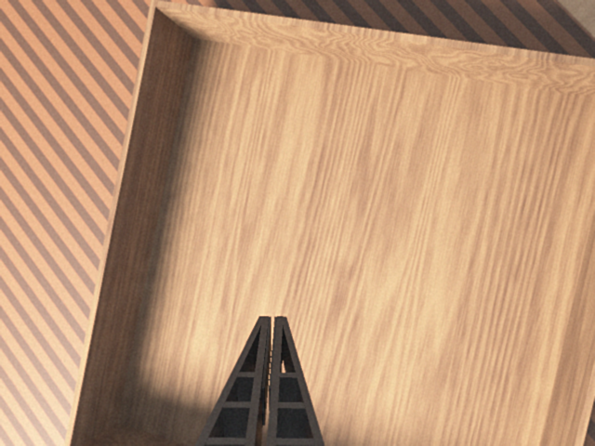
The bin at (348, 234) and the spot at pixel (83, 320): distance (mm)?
187 mm

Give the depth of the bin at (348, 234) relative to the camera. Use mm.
314 mm

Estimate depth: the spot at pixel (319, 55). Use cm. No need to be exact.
31 cm

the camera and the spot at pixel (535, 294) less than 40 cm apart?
Yes

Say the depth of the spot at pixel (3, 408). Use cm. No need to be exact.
37 cm

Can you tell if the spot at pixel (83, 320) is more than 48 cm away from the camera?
No

